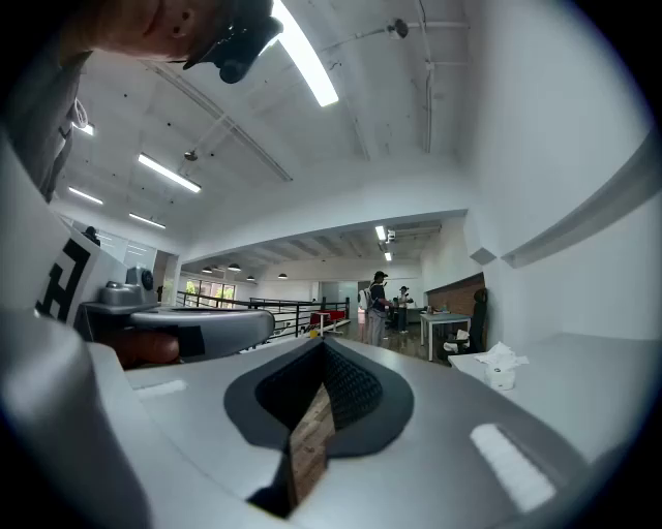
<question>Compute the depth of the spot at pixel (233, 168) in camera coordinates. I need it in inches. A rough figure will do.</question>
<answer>The spot at pixel (233, 168) sits about 111 in away.</answer>
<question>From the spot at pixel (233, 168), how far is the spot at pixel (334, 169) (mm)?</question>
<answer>I get 2256 mm.</answer>
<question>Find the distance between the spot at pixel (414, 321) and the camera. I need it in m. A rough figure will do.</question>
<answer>The depth is 5.94 m.</answer>
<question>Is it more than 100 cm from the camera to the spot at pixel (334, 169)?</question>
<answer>Yes</answer>
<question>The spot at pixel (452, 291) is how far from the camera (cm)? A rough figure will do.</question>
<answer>About 319 cm from the camera.</answer>
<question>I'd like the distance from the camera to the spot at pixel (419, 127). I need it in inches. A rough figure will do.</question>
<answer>Its depth is about 65 in.</answer>
